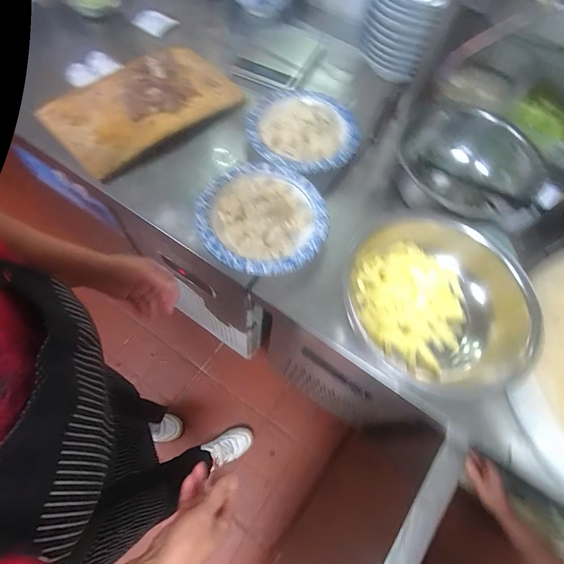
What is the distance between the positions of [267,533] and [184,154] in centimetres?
107.6

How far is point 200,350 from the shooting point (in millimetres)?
1227

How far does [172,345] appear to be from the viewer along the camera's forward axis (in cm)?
123.5

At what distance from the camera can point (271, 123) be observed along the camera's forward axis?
645 mm

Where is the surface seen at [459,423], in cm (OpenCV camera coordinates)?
(25.0, 19.9, 46.8)

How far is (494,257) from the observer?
0.51m

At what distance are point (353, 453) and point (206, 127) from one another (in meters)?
1.03

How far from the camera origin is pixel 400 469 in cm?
99.6

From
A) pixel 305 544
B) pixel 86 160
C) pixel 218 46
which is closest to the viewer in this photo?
pixel 86 160

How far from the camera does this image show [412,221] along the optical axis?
0.57 m

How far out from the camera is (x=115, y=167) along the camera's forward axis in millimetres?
610

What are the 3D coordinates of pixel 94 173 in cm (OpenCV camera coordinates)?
(-34.0, -19.7, 60.0)

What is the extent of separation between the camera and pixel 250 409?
46.02 inches

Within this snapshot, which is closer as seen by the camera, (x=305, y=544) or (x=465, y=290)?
(x=465, y=290)

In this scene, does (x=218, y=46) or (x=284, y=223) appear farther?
(x=218, y=46)

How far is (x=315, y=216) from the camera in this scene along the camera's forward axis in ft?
1.84

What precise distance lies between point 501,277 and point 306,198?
327 millimetres

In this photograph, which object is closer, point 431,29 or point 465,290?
point 465,290

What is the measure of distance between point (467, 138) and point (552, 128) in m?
0.23

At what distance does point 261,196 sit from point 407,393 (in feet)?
1.23

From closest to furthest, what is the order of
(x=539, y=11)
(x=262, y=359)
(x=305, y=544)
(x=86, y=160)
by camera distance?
(x=539, y=11)
(x=86, y=160)
(x=305, y=544)
(x=262, y=359)

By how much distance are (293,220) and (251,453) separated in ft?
2.90

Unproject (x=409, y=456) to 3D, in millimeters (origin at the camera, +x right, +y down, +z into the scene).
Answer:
(384, 525, 1001)
